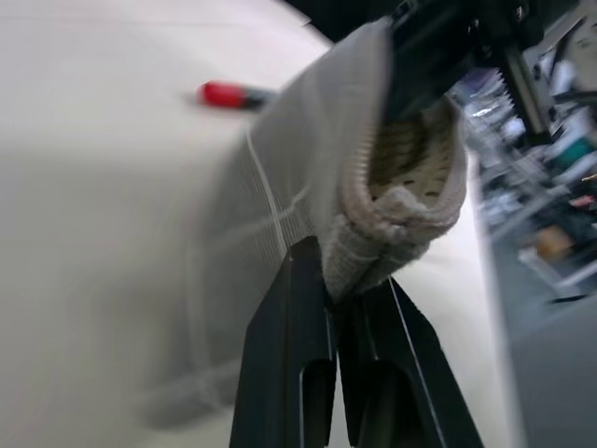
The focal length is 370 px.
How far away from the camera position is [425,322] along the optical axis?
0.215ft

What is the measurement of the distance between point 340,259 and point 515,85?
123 mm

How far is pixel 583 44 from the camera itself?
202 millimetres

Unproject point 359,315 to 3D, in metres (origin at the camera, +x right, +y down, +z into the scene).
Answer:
(0.011, 0.016, 0.064)

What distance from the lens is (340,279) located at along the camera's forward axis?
0.065m

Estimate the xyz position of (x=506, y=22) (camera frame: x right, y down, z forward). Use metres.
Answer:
(0.075, -0.073, 0.129)

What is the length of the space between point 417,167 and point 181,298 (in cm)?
11.7

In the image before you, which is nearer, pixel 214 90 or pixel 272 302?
pixel 272 302

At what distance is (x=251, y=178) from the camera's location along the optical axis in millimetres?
144

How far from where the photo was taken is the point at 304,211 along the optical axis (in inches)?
4.42

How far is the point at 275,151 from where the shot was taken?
134mm

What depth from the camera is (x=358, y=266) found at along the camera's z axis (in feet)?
0.203

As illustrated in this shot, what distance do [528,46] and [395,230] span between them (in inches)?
4.86

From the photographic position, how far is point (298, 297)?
0.065m

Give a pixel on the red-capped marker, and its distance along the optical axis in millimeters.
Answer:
[231,94], 285 millimeters

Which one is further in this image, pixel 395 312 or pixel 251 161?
pixel 251 161

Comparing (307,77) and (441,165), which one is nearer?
(441,165)
